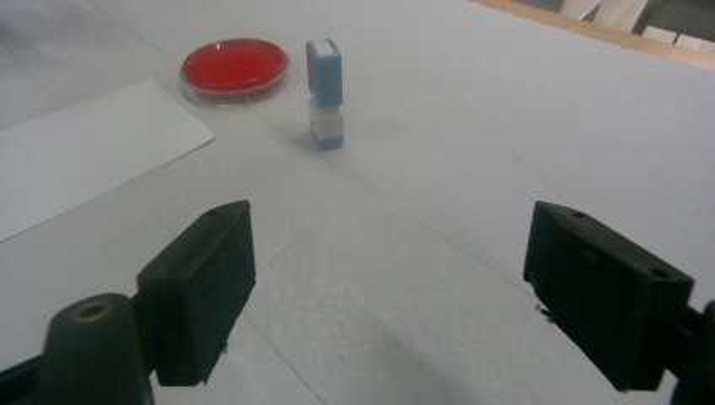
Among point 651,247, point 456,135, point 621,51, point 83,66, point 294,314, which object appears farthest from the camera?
point 621,51

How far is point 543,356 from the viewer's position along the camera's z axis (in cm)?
14.5

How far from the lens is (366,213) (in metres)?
0.194

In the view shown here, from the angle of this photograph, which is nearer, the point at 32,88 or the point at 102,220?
the point at 102,220

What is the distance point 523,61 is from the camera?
31.4 cm

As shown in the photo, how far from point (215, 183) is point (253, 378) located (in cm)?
11.2

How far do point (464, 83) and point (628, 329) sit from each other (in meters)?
0.252

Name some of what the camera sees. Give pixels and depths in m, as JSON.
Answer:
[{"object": "block", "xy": [326, 93], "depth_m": 0.199}]

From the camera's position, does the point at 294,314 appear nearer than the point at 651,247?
Yes

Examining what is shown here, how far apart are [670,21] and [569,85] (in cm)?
144.0

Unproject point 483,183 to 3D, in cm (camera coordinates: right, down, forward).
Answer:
(7.3, -1.1, 21.1)

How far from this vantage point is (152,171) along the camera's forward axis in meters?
0.215

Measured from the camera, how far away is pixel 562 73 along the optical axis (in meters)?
0.300

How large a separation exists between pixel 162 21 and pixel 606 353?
0.434 metres

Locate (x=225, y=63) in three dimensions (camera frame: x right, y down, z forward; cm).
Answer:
(-10.0, -10.5, 27.7)

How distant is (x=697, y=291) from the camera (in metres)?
0.166

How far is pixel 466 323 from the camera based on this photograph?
0.504ft

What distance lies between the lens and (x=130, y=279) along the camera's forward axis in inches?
6.52
